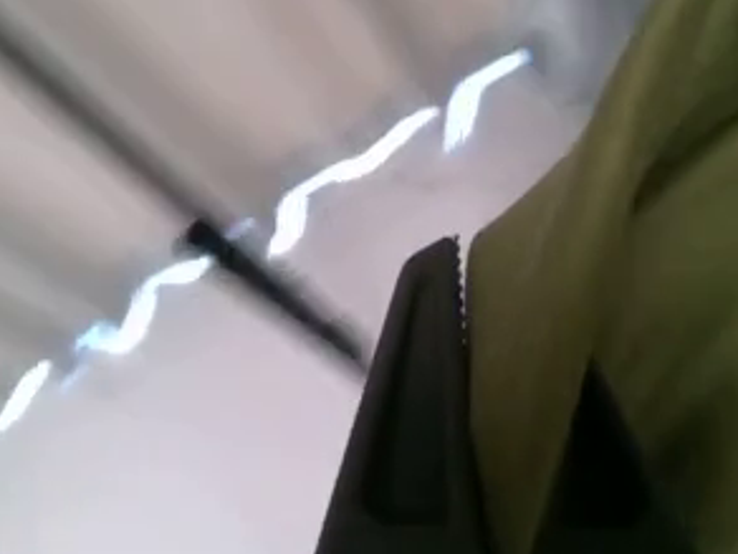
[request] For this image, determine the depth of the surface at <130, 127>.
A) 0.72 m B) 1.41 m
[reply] B)
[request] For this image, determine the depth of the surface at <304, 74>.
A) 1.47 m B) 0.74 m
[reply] A)
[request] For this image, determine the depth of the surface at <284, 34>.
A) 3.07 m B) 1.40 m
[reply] B)
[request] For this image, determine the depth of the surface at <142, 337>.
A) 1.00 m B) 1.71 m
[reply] B)
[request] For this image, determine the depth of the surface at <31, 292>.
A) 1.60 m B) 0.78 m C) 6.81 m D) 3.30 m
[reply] A)
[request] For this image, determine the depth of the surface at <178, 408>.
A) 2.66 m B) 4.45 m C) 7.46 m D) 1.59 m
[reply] D)
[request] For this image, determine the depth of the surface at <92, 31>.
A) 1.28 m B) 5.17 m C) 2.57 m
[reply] A)
